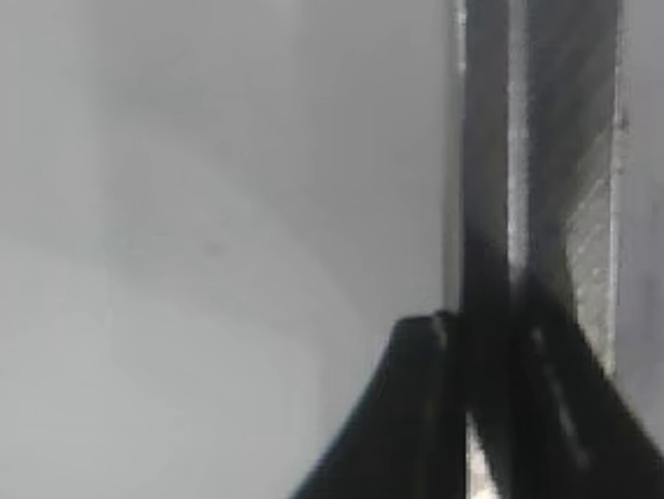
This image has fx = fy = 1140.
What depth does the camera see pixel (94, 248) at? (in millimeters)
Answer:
127 millimeters.
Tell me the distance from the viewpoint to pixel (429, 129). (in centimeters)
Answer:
11.9 centimeters.
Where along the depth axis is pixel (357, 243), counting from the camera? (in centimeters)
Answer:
12.5 centimeters.
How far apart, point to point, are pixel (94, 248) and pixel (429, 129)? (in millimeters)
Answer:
38 millimeters.
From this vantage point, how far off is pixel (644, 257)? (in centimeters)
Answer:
12.4 centimeters.
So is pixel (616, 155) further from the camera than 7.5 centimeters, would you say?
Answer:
Yes.
